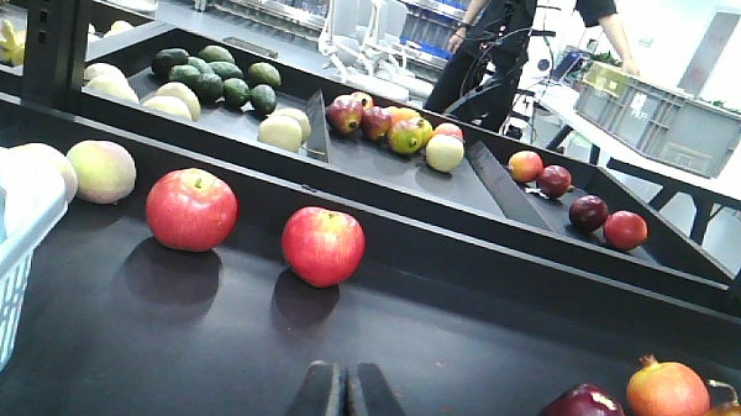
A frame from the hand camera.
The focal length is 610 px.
Input: how far do I still have to push forward to be even with the basket near (x=1, y=222)
Use millimeters.
Output: 215
Input: Is the basket near (x=1, y=222) left or right of the robot hand?
Output: left
